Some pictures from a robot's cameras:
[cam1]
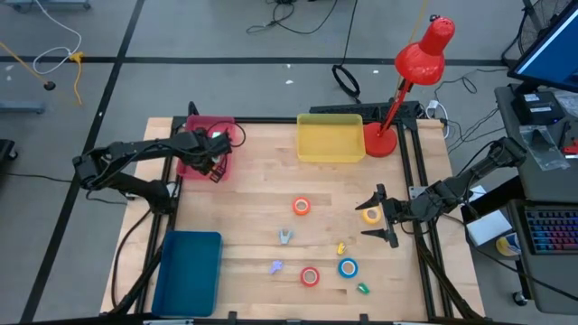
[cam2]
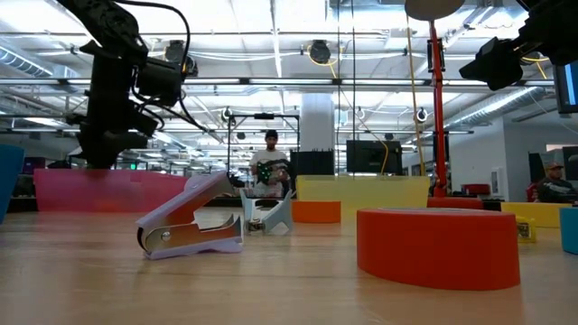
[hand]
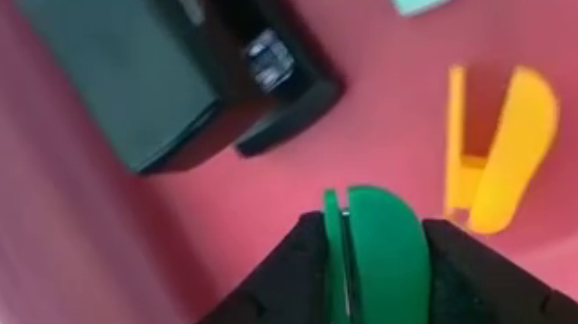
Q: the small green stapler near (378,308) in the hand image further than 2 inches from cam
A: Yep.
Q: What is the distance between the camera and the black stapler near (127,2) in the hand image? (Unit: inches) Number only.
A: 4.4
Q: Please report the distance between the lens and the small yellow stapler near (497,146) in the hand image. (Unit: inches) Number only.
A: 5.2
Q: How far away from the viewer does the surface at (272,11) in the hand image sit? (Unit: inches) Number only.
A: 5.8
